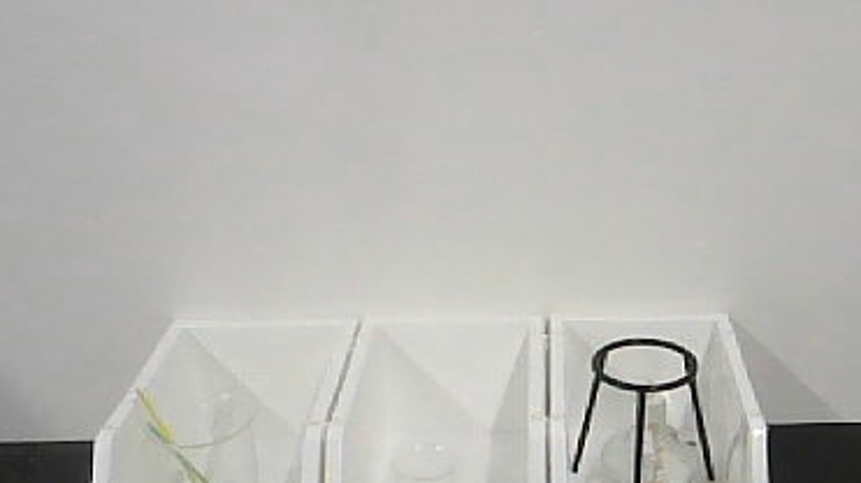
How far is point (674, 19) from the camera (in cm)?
88.3
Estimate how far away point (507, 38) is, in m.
0.882
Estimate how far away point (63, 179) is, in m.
0.919
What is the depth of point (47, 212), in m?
0.935
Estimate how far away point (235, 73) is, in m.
0.890
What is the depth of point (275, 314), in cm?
96.3
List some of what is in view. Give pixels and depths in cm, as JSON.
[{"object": "black wire tripod stand", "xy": [688, 379], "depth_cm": 98.8}, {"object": "glass conical flask", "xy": [669, 474], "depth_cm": 90.5}, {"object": "small glass beaker", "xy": [425, 472], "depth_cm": 94.5}, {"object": "glass beaker with yellow rod", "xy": [214, 437], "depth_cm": 98.9}]
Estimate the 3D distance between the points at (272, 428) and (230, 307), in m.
0.114
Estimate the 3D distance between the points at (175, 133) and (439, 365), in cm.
28.4
